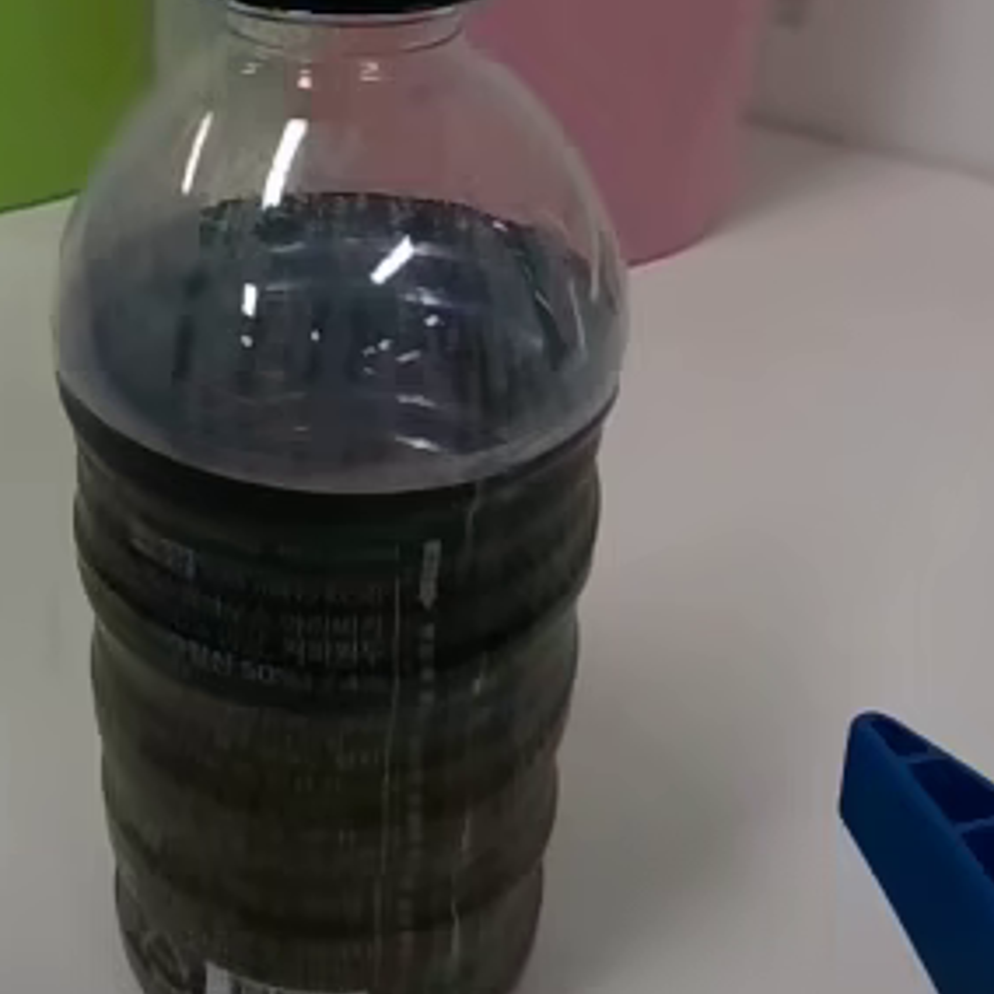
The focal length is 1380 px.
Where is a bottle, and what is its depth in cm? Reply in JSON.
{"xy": [344, 442], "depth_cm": 14.1}
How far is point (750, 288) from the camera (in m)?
0.425
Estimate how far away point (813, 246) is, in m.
0.452
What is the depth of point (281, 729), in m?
0.161
